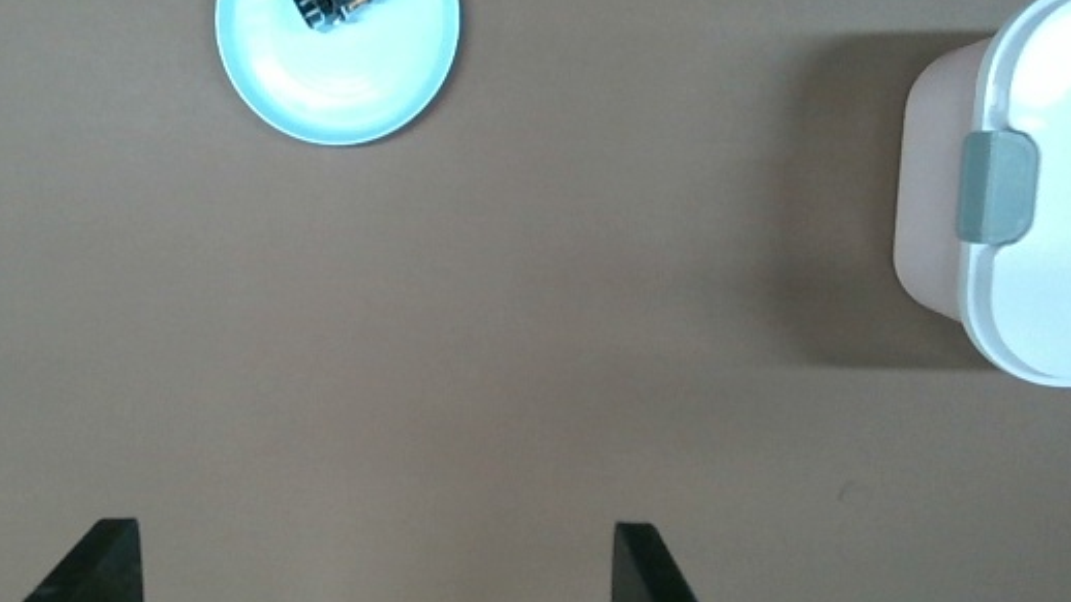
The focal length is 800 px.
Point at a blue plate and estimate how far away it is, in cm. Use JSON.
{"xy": [346, 83], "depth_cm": 61.8}
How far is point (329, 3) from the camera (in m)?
0.59
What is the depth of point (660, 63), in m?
0.61
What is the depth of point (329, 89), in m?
0.62
